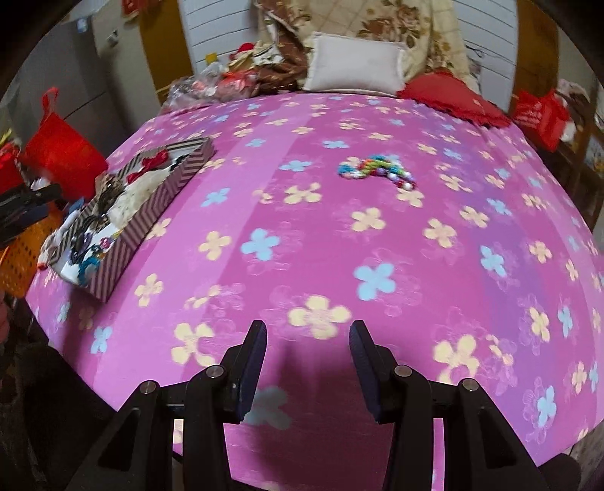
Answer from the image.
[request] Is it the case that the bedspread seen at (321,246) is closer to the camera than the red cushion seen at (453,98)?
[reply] Yes
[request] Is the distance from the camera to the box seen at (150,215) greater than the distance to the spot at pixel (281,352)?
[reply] Yes
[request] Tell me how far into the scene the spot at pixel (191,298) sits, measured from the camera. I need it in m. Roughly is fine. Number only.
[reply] 0.20
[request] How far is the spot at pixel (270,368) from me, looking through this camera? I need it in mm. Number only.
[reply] 161
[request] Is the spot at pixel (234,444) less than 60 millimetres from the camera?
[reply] No
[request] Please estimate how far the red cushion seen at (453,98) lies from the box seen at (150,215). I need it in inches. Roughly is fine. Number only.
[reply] 34
